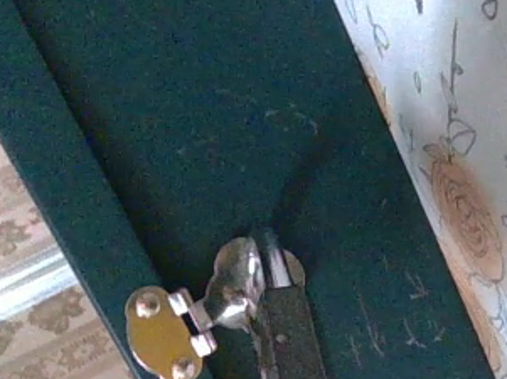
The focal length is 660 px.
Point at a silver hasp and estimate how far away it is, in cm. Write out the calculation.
Position in the image: (170, 334)
Edges: (132, 353), (265, 284)
Size in the image = sqrt((265 - 132)^2 + (353 - 284)^2) = 150 px
Real size ≈ 3.0 cm
Distance from the camera = focal length * real size / size in the image = 660 * 3.0 / 150 = 13.2 cm
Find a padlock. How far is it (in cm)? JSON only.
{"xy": [297, 352], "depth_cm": 10.8}
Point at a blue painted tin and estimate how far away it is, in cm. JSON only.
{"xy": [224, 108], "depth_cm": 13.8}
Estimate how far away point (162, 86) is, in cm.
13.6
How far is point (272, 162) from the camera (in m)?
0.14
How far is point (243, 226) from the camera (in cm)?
14.1
